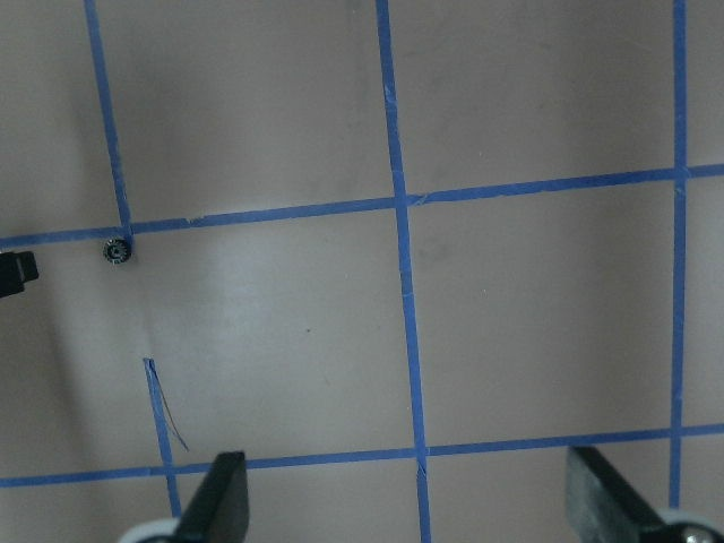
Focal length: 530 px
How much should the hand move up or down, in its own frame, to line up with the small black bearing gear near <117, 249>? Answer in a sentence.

Shift 4.3 cm up.

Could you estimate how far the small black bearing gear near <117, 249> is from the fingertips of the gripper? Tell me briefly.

Something like 39.3 cm.

